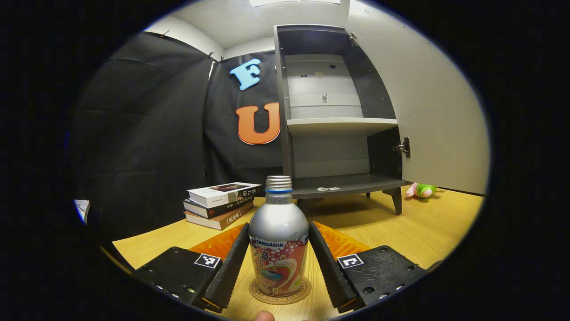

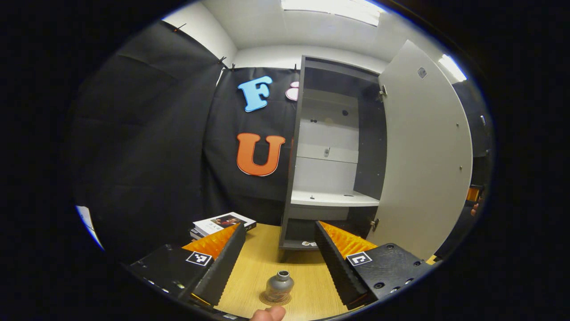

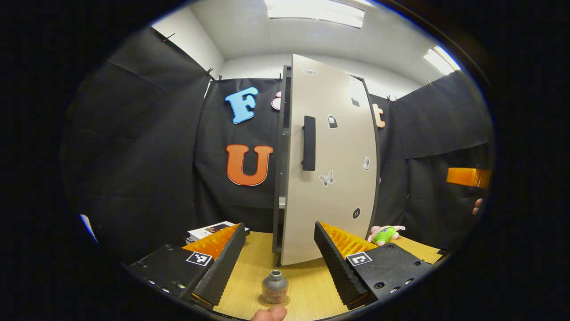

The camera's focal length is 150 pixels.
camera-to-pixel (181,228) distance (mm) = 624
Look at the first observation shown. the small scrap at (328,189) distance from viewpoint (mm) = 341
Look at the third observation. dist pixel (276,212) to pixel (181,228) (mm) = 710
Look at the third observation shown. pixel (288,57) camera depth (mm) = 1396
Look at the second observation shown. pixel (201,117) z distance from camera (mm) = 763
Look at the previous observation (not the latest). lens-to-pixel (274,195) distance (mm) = 815
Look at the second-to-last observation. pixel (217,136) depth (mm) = 834
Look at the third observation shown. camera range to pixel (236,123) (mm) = 915
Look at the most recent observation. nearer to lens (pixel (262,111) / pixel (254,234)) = pixel (254,234)
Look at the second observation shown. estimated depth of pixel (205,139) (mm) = 822
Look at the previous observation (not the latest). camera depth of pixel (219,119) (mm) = 845
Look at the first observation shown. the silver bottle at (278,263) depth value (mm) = 101
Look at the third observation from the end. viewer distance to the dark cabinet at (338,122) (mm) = 309
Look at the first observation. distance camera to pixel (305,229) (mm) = 117
